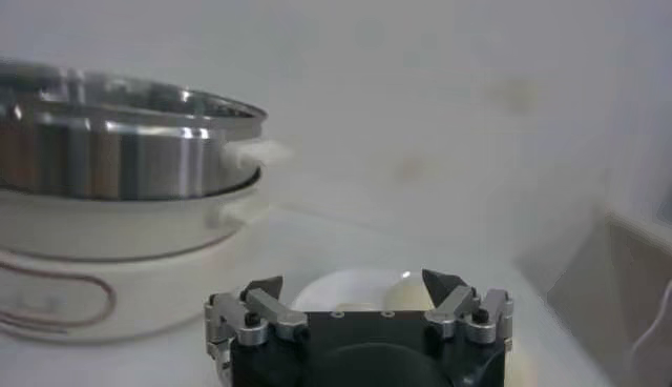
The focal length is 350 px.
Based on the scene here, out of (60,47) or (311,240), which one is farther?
(60,47)

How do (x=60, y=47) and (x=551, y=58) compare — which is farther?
(x=60, y=47)

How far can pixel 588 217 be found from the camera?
2.165 feet

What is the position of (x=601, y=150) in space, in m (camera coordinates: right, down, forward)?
(0.486, -0.091, 0.634)

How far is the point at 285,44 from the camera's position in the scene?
0.668m

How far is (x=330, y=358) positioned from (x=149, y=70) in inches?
30.34

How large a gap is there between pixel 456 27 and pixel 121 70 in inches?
26.78

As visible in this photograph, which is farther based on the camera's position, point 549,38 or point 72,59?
point 72,59

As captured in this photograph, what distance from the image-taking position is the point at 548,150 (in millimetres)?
646

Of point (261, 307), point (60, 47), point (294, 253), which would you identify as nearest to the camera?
point (261, 307)

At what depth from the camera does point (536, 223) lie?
2.217 feet

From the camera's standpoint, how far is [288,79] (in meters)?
0.681

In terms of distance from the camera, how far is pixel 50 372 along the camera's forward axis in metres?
0.258

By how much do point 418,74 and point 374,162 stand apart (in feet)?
0.606

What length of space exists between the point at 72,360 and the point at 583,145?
0.792 m

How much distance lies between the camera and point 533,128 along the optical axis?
0.642 meters

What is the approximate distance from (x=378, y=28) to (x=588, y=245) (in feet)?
1.906

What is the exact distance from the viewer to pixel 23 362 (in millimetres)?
257

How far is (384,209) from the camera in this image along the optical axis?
710 mm

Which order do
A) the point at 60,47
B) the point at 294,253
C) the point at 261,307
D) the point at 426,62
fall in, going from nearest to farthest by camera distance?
1. the point at 261,307
2. the point at 294,253
3. the point at 426,62
4. the point at 60,47

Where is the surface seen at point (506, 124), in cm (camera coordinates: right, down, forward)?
(31.6, -14.1, 64.7)

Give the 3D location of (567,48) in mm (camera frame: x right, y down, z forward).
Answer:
(406, -267, 607)

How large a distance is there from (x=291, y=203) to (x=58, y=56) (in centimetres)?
59.1
